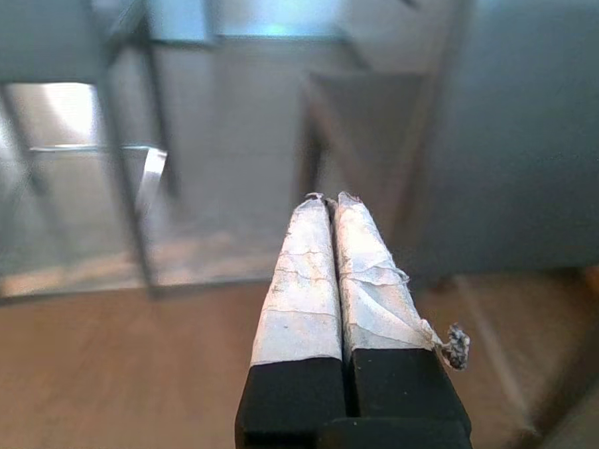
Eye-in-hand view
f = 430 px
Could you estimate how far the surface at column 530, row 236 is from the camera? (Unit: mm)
The surface at column 530, row 236 sits about 374 millimetres away.
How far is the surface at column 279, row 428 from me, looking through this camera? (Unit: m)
0.066 metres or so.
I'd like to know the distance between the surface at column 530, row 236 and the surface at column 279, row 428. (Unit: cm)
Roughly 37.0 centimetres.
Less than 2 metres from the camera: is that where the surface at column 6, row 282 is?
Yes
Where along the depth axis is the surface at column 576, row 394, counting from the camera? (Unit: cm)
The depth is 64.4 centimetres.
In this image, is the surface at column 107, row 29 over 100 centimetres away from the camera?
No
